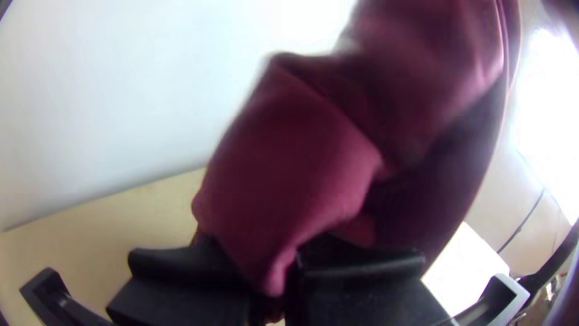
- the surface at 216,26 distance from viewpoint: 0.372 meters
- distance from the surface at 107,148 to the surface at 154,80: 0.189 meters
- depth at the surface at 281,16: 0.440 meters
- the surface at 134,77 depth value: 0.328 meters
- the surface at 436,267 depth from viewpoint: 0.280 meters
